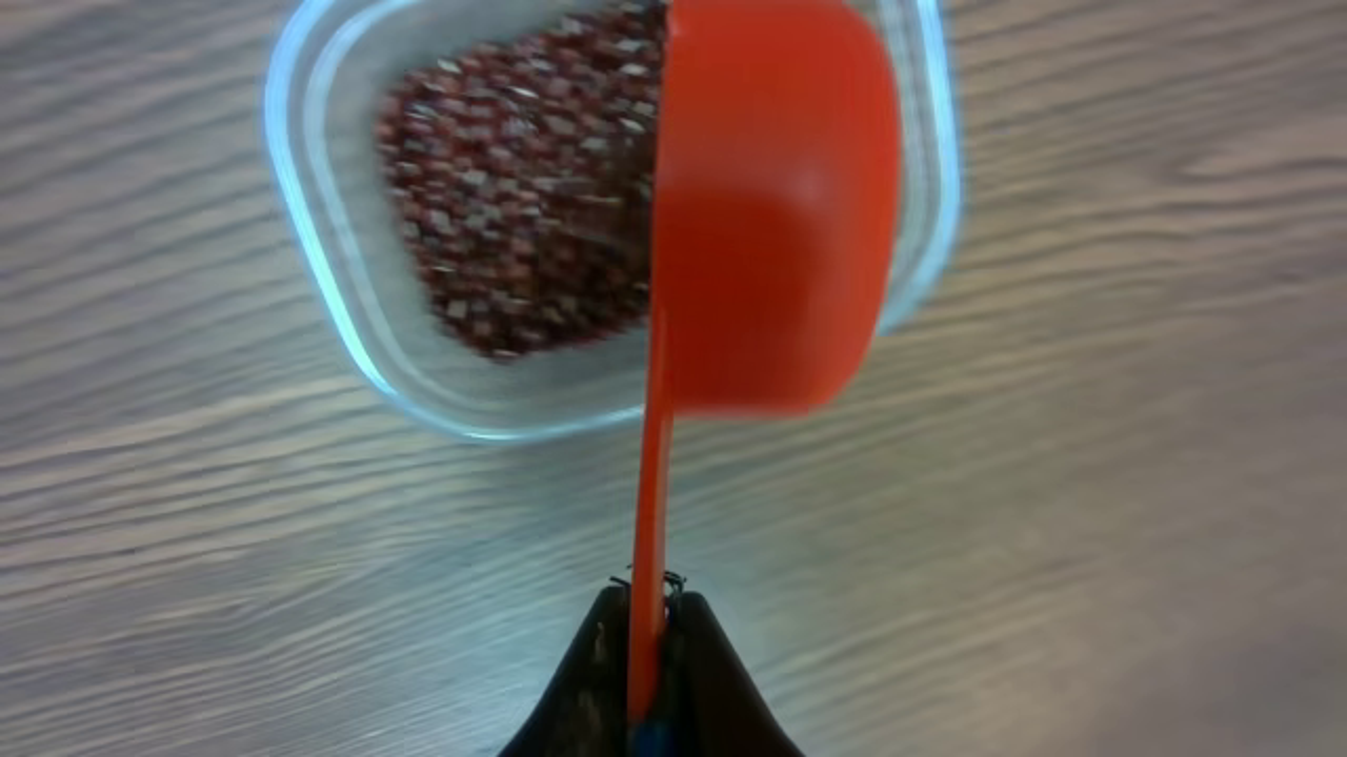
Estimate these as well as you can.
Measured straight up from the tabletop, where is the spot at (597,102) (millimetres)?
29 millimetres.
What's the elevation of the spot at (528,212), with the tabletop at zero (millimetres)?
29 millimetres.
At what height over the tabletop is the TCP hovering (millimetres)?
155 millimetres.
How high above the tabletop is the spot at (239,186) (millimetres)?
0 millimetres.
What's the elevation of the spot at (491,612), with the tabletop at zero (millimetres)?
0 millimetres.
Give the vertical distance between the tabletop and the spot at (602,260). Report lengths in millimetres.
30 millimetres.
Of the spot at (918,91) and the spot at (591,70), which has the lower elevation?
The spot at (591,70).
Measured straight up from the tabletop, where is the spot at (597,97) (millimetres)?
29 millimetres.
